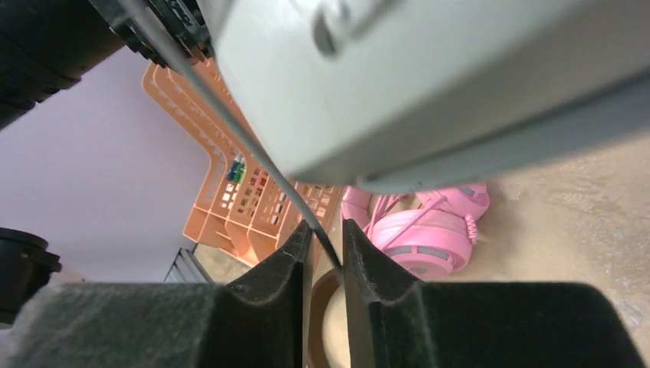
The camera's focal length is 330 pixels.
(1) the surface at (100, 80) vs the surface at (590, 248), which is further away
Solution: surface at (100, 80)
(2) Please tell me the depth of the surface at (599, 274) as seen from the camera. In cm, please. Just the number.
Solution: 29.0
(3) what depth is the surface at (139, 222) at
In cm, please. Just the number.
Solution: 79.2
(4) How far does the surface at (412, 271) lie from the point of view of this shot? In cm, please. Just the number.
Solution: 35.0
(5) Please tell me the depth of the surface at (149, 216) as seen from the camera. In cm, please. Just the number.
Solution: 80.2
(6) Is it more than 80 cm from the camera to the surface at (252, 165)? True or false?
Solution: False
